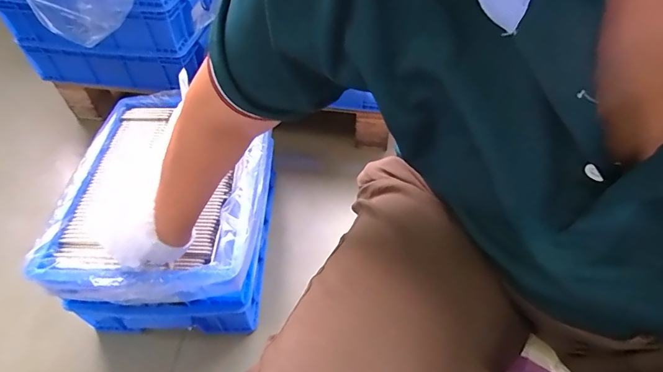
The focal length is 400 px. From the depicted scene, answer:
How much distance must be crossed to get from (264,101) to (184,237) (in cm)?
28.9

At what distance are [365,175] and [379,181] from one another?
2.4 cm

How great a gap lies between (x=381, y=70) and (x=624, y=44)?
0.364ft

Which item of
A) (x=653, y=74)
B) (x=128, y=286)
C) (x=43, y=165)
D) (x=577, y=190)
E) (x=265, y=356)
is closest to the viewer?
(x=653, y=74)

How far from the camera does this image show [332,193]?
1.000 meters

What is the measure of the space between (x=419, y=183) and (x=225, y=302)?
0.398 meters

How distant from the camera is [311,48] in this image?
0.239 m

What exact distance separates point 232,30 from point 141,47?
0.732 meters

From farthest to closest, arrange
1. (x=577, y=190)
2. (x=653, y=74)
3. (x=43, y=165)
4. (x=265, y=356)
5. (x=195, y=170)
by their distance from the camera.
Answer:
(x=43, y=165) → (x=195, y=170) → (x=265, y=356) → (x=577, y=190) → (x=653, y=74)

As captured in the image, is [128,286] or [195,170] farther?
[128,286]

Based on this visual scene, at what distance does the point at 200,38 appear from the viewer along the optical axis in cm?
95.6

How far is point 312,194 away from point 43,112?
687mm

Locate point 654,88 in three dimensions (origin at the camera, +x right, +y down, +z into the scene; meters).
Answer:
(0.142, -0.043, 0.178)

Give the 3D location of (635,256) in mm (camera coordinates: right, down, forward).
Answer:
(156, 36, 208)

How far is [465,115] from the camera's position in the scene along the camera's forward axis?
20.8 cm

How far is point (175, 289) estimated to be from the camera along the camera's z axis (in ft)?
1.853

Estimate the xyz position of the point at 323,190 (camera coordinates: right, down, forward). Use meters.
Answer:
(-0.021, 0.010, 1.005)

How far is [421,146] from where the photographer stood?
10.61 inches

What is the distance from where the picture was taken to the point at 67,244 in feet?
1.996

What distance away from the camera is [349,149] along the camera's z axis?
3.312ft

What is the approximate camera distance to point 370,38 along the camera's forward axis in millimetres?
219

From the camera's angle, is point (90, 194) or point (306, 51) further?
point (90, 194)
